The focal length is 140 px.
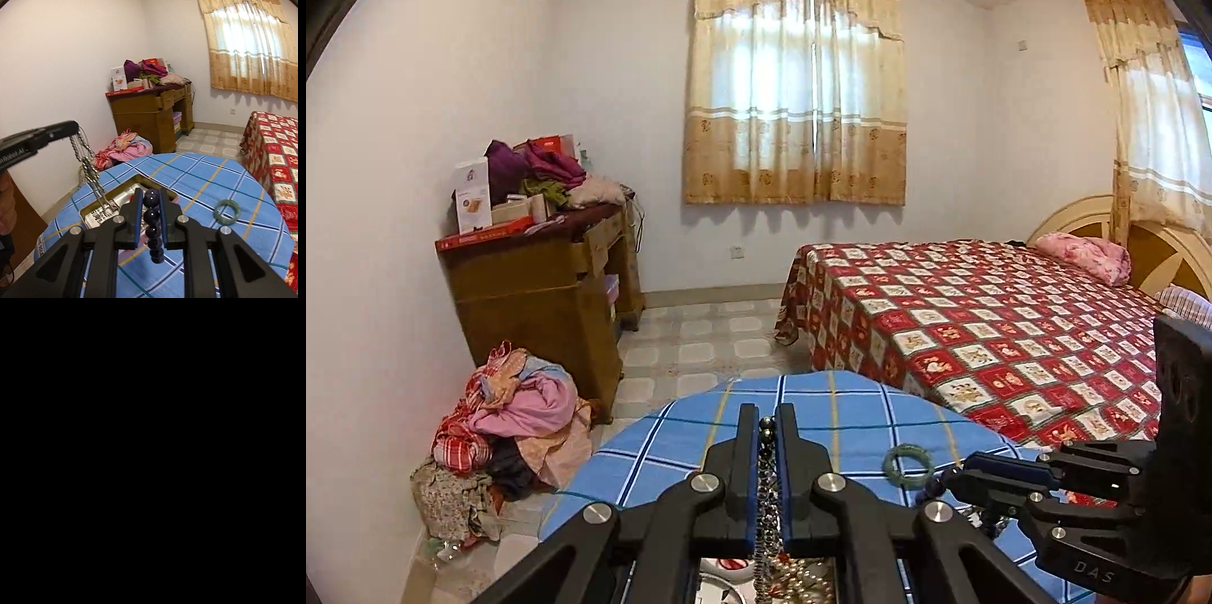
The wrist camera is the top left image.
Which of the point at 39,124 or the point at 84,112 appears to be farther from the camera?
the point at 84,112

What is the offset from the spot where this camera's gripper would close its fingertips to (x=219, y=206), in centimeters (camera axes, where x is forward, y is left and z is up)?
(14.5, -16.0, -8.7)

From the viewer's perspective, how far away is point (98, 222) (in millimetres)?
290

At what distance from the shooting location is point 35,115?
0.806m

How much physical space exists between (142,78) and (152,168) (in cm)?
124.8

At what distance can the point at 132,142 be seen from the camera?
1341 mm

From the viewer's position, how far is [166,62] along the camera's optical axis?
71.18 inches

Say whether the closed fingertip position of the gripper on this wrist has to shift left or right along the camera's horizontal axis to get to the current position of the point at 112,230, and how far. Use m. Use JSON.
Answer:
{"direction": "left", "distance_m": 0.020}

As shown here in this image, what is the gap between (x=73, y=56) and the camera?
0.945 meters

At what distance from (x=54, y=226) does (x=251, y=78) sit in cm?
227.6

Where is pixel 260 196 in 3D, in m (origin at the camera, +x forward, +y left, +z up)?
(0.251, -0.275, -0.113)

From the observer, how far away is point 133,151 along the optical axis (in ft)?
4.210

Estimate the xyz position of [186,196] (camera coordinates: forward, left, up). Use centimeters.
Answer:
(32.8, -9.5, -11.9)

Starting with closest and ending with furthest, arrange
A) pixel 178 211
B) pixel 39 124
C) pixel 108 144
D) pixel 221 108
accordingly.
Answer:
pixel 178 211 → pixel 39 124 → pixel 108 144 → pixel 221 108

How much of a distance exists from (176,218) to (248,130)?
143.3cm

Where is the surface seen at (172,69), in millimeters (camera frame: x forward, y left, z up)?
(1930, -366, 1252)

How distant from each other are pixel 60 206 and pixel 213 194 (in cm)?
128.2

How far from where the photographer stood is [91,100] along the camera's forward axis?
48.41 inches

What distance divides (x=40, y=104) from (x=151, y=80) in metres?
1.119

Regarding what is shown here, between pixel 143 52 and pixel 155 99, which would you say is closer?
pixel 155 99

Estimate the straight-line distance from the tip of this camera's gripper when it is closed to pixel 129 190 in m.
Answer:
0.268

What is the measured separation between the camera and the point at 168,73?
153.1 centimetres

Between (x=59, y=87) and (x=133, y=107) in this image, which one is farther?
(x=133, y=107)

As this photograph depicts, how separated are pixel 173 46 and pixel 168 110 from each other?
129.0cm

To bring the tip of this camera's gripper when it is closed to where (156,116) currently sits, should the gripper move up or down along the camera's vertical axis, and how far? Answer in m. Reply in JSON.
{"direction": "up", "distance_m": 0.332}

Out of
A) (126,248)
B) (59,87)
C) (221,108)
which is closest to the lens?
(126,248)

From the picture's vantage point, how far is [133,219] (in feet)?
0.259
